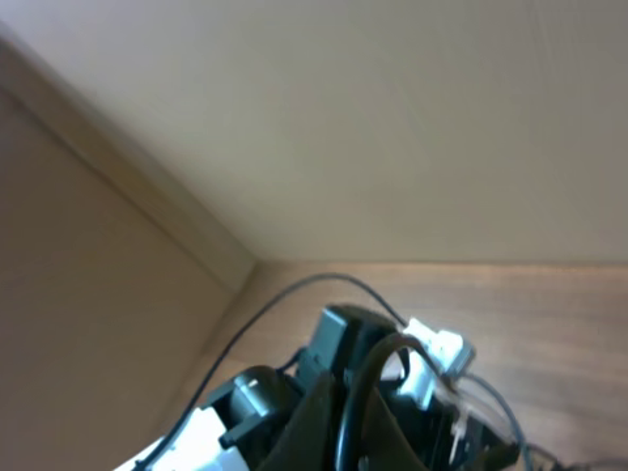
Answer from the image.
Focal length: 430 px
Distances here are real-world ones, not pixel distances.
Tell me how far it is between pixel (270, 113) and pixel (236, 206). Pixel (270, 113) and pixel (236, 206) are 34.9 cm apart.
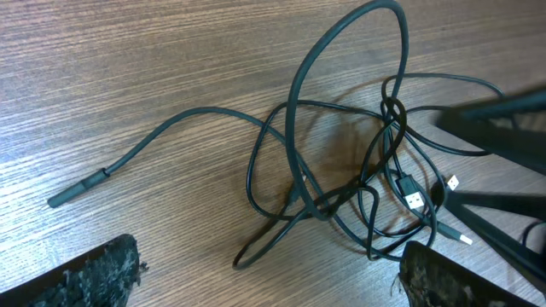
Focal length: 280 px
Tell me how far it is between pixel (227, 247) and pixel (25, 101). Pixel (227, 247) and pixel (25, 101) are 15.4 cm apart.
